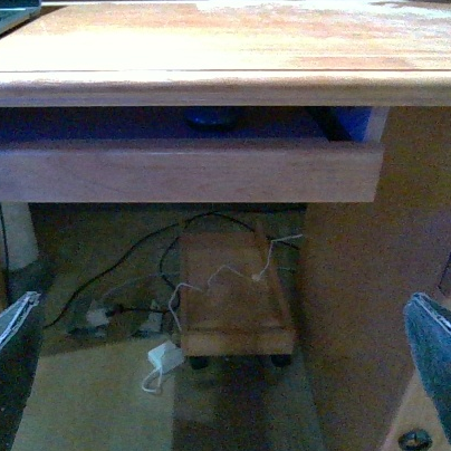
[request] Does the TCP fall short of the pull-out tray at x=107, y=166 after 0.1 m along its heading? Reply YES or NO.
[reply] YES
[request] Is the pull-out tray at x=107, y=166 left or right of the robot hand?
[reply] That's left.
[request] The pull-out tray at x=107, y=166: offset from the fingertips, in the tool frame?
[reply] It's 0.069 m left, 0.076 m down and 0.244 m forward in the gripper's frame.
